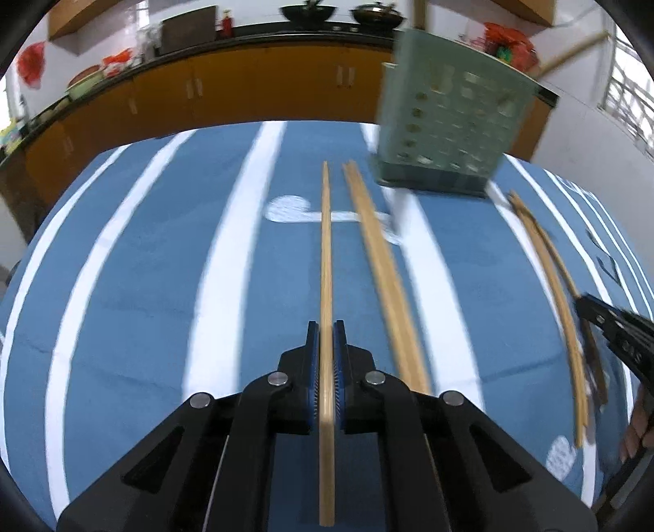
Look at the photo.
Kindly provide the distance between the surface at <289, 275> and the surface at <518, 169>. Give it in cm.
approximately 40.4 cm

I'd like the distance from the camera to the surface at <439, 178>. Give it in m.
approximately 0.211 m

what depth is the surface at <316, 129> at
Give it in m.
approximately 0.286 m

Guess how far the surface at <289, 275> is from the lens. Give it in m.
approximately 0.152 m

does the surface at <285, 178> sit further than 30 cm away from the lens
no

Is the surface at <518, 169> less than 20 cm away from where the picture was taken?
no

